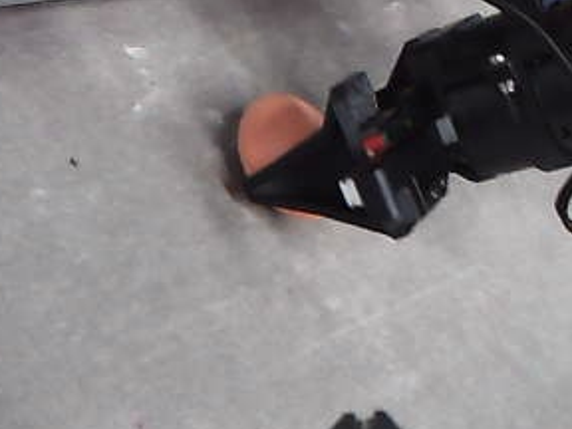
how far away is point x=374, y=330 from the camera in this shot Somewhere near 15.8 inches.
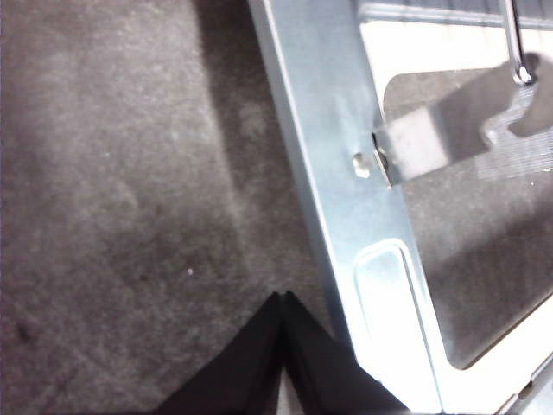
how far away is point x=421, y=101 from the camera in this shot Somewhere near 6.9 inches.
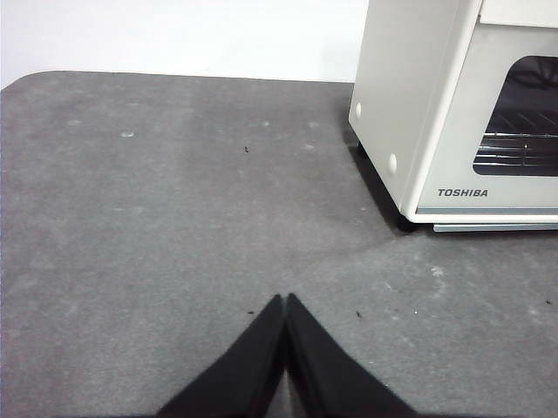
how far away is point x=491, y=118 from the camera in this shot Somewhere near 10.8 inches.
